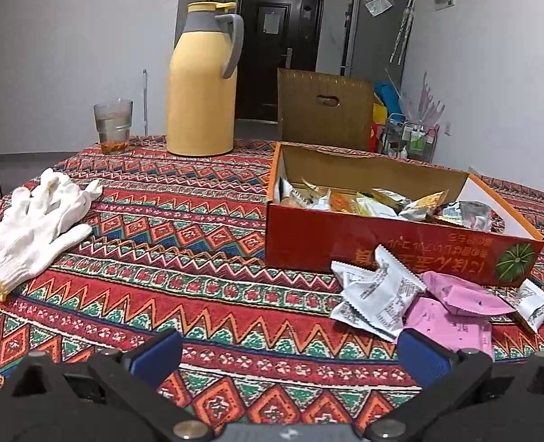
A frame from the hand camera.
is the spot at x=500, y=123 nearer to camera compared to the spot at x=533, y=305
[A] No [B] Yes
A
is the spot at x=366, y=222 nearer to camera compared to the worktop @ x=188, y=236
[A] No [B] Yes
B
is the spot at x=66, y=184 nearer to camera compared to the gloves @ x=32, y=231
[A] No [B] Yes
A
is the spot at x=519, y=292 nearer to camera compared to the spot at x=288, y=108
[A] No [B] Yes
B
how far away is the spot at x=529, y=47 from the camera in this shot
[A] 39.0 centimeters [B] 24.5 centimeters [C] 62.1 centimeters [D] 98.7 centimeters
D
